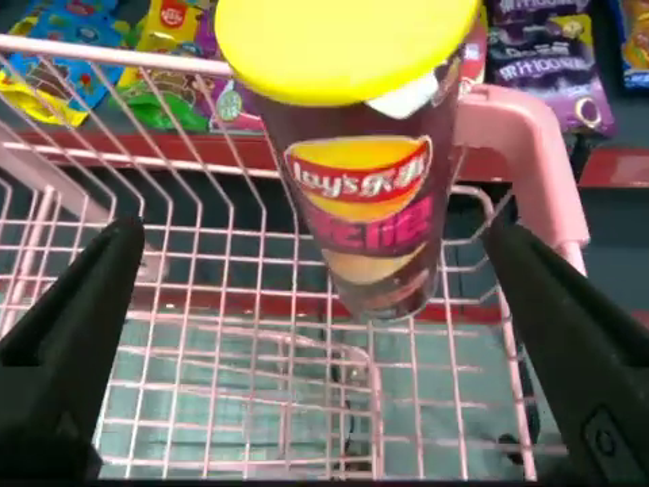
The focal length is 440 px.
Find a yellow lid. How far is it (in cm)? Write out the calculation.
Pixel: (346, 49)
Endpoints: (223, 53), (452, 53)
Apparent size = 452 - 223 = 229 px
Actual size ≈ 5.4 cm
Depth = focal length · actual size / apparent size = 440 · 5.4 / 229 = 10.4 cm
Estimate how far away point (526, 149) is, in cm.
19.9
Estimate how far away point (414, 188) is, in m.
0.141
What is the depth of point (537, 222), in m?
0.190
